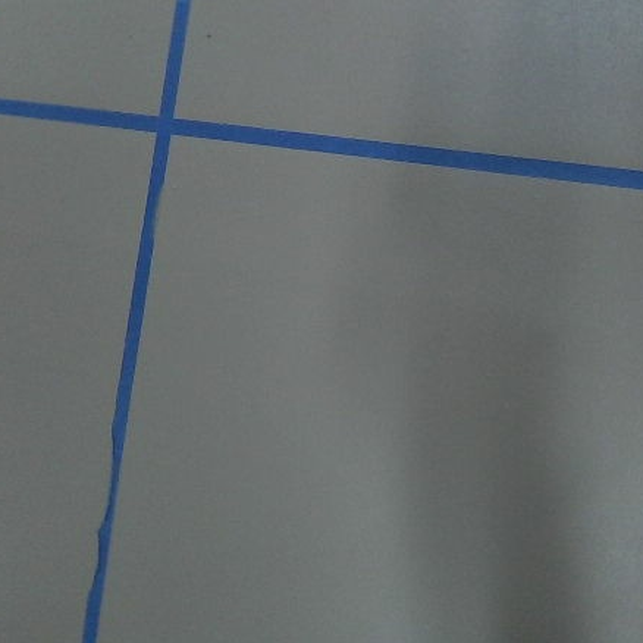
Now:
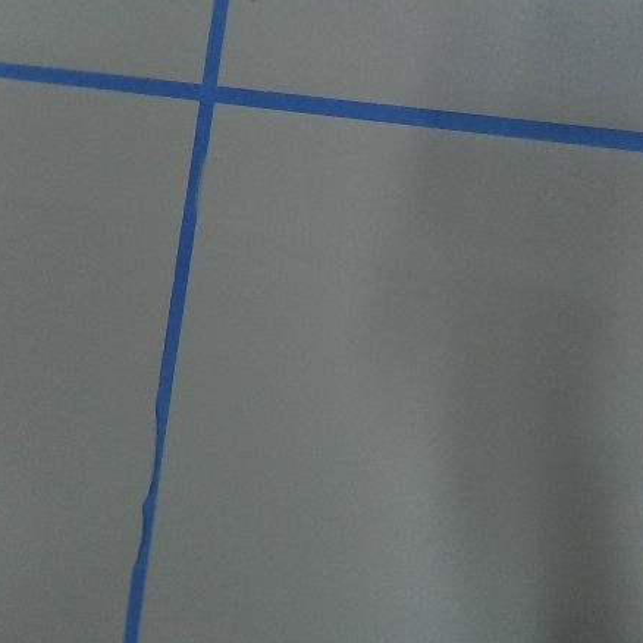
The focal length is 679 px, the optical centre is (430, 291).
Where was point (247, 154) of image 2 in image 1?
[203, 184]
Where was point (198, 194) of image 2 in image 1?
[155, 222]
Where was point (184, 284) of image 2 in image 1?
[141, 310]
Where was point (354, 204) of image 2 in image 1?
[308, 232]
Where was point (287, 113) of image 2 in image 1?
[242, 145]
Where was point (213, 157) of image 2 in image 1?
[170, 187]
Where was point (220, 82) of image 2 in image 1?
[177, 115]
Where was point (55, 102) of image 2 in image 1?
[13, 132]
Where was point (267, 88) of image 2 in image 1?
[223, 121]
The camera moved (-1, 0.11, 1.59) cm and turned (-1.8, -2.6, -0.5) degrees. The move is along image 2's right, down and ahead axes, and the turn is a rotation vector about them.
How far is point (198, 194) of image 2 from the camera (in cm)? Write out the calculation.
Same point in image 1: (155, 222)
Lens distortion: small
Without the rotation = (155, 222) rotated by (1.8, 2.6, 0.5) degrees = (190, 199)
Parallax in x = 190 - 198 = -8 px, too small to triangulate
Depth ≈ 40.1 cm
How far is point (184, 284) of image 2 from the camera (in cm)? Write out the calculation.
Same point in image 1: (141, 310)
Lens distortion: small
Without the rotation = (141, 310) rotated by (1.8, 2.6, 0.5) degrees = (177, 286)
Parallax in x = 177 - 184 = -7 px, too small to triangulate
Depth ≈ 40.4 cm
